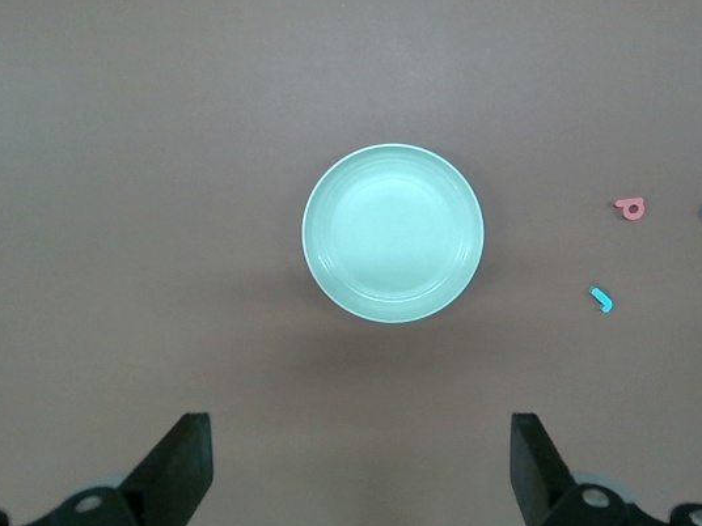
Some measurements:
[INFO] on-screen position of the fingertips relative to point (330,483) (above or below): Above.
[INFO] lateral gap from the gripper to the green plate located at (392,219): Right by 7 mm.
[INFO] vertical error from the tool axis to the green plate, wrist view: Up by 41 mm.
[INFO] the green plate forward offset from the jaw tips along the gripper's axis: 413 mm.
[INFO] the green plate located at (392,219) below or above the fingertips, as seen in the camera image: Above.
